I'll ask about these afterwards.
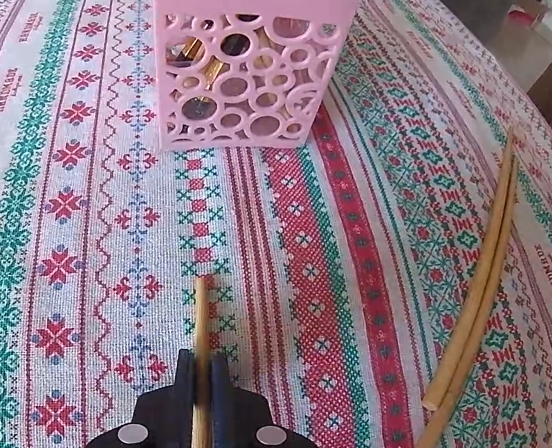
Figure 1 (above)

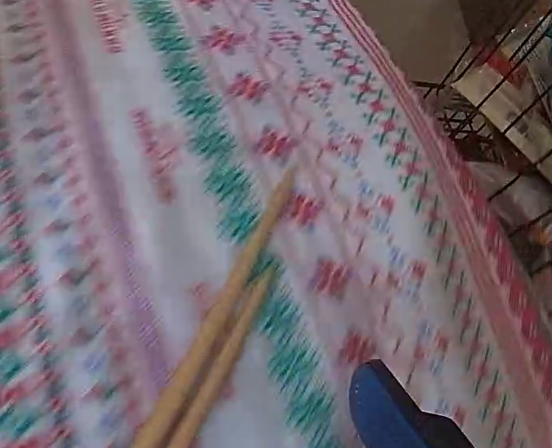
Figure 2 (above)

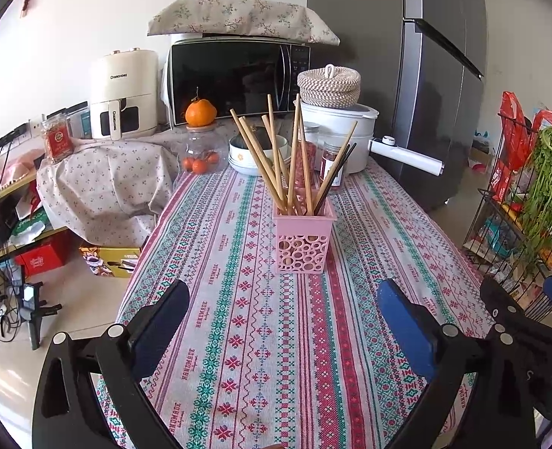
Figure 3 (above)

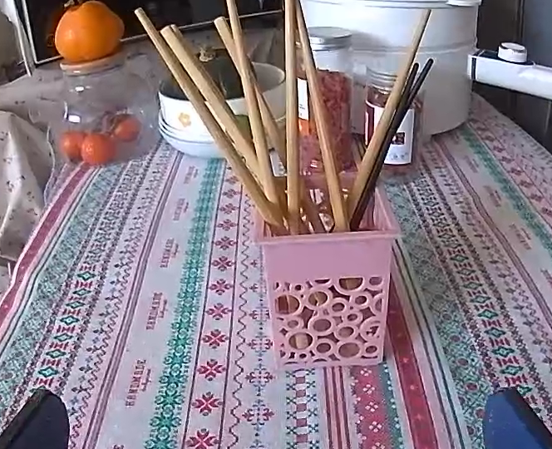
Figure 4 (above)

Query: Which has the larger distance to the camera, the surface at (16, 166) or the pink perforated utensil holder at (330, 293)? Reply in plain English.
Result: When the surface at (16, 166) and the pink perforated utensil holder at (330, 293) are compared by camera distance, the farther is the surface at (16, 166).
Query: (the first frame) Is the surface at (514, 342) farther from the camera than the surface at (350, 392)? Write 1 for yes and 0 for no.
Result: 1
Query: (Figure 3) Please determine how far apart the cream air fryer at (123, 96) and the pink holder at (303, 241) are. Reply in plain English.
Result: The segment joining the cream air fryer at (123, 96) and the pink holder at (303, 241) has a length of 65.3 centimetres.
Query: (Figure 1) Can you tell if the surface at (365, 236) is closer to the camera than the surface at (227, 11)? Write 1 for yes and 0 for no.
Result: 0
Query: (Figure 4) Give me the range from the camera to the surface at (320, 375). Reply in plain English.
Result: In camera coordinates, the surface at (320, 375) has a depth of 30.9 centimetres.
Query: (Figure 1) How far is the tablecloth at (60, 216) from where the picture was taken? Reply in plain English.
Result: The tablecloth at (60, 216) is at a depth of 13.5 centimetres.
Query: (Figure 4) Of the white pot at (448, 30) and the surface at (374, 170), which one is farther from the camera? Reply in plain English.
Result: Of the surface at (374, 170) and the white pot at (448, 30), the one sitting further away is the white pot at (448, 30).
